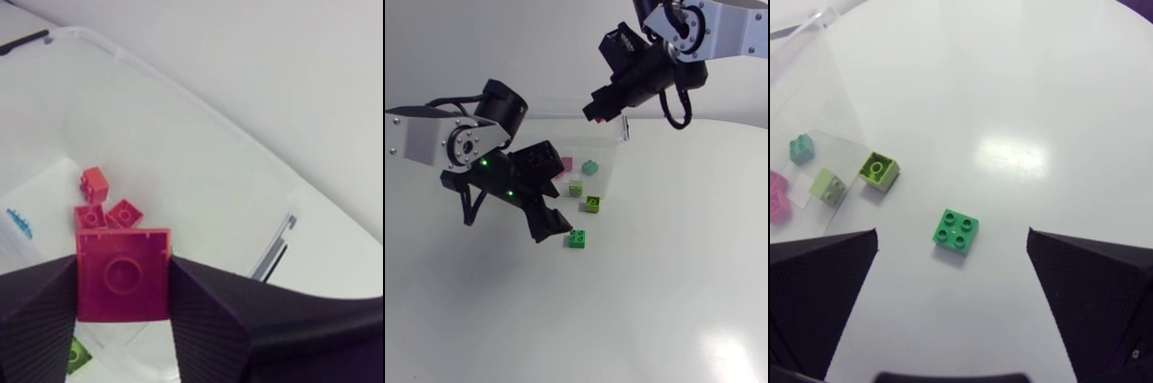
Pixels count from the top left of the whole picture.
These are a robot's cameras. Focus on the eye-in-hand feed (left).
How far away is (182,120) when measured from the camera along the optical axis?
27.1 centimetres

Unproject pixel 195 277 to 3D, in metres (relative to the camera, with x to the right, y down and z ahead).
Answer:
(0.001, 0.021, 0.077)

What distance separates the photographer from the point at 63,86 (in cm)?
31.6

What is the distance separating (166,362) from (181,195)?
191 millimetres

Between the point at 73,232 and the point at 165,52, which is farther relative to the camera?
the point at 165,52

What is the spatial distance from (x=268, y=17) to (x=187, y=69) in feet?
0.596

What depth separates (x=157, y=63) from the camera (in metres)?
0.554

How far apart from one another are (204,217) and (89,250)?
21.9cm

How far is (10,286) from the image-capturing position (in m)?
0.057

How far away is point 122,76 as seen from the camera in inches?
11.10

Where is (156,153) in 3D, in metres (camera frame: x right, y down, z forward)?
(-0.034, -0.037, 0.306)

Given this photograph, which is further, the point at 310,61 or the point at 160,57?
the point at 160,57

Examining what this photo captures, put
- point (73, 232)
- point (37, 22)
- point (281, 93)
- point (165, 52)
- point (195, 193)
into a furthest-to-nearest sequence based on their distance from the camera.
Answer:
point (37, 22) > point (165, 52) > point (281, 93) > point (73, 232) > point (195, 193)

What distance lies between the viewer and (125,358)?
13.3 cm

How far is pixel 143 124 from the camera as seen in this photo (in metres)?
0.296

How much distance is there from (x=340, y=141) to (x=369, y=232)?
19.0cm

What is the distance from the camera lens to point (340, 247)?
0.466 m
